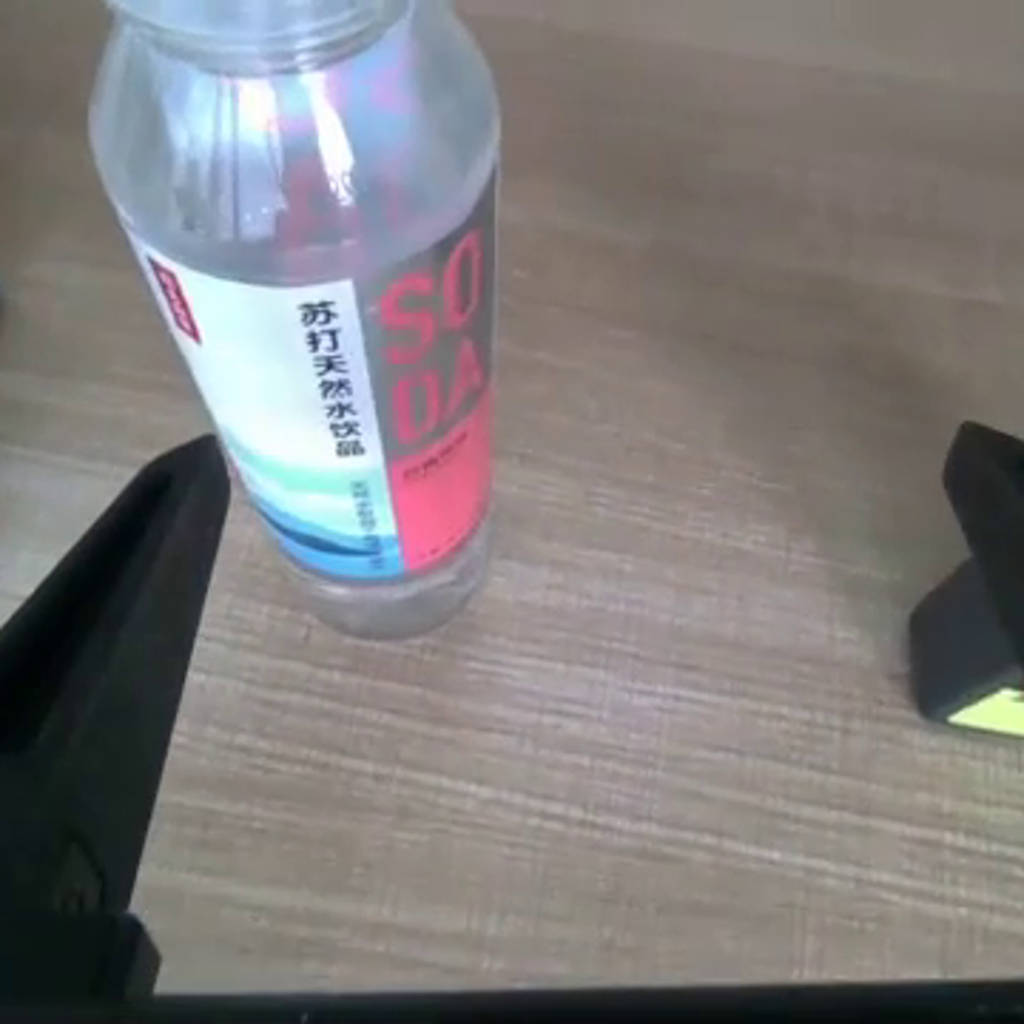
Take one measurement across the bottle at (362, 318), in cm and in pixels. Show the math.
Real span ≈ 5.0 cm
Edge pixels: (166, 318), (493, 318)
Span in pixels = 493 - 166 = 327 px
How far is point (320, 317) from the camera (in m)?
0.124
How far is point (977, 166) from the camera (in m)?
0.333
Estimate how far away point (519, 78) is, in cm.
34.9
